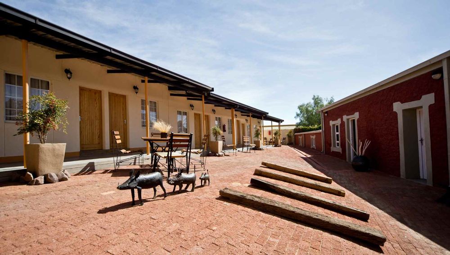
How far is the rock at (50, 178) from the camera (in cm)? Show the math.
Edges: (44, 178), (58, 178)
Real size ≈ 28.2 cm
Apparent size = 58 - 44 = 14 px
Focal length ≈ 200 px
Depth = focal length × real size / apparent size = 200 × 28.2 / 14 = 402.9 cm
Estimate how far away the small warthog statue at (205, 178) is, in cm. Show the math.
Edges: (205, 169), (208, 185)
Real size ≈ 30.5 cm
Apparent size = √((208 - 205)² + (185 - 169)²) = 16 px
Depth = focal length × real size / apparent size = 200 × 30.5 / 16 = 381.2 cm
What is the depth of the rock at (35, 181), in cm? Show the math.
Edges: (28, 182), (44, 181)
Real size ≈ 31.5 cm
Apparent size = √((44 - 28)² + (182 - 181)²) = 16 px
Depth = focal length × real size / apparent size = 200 × 31.5 / 16 = 393.8 cm
